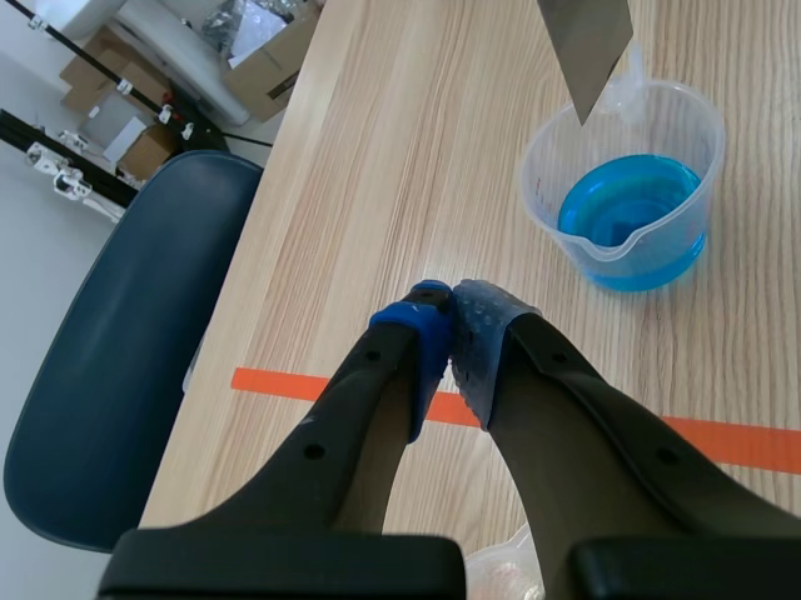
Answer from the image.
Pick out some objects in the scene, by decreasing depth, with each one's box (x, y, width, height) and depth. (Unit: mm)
cardboard box: [223, 15, 94, 106]; 2025 mm
cardboard box: [60, 28, 110, 87]; 2019 mm
cardboard box: [119, 125, 59, 55]; 1927 mm
dark blue chair: [4, 151, 258, 400]; 497 mm
clear plastic measuring cup: [521, 48, 204, 243]; 289 mm
orange tape strip: [232, 368, 569, 106]; 234 mm

